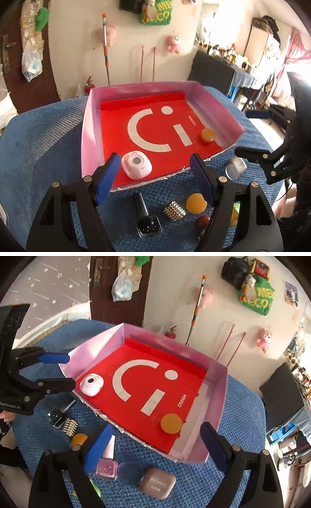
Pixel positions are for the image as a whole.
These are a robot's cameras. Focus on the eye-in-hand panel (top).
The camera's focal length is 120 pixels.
1. How far does the smooth orange disc at [208, 135] lie from the point of view of this shot?
26.3 cm
2. How far off is the black nail polish bottle at [146, 217] from the silver cylinder at [235, 170]?
18.7 cm
3. Check whether the black nail polish bottle at [146, 217] lies at a greater depth than the tray at [88, 124].
nope
4. Of the silver cylinder at [235, 170] and the studded gold cube at [174, 210], is the latter farther from the camera?
nope
5. So how far away from us is the spot at [154, 160] in this picture?
22.3 cm
6. What's the depth of the spot at [235, 116] in this frame?
37.6 cm
7. In this photo, does the spot at [163, 24] lie less than 70 cm from the point the shot was taken from?
nope
8. Are the camera and the spot at [114, 54] separated by more than 210 cm?
nope
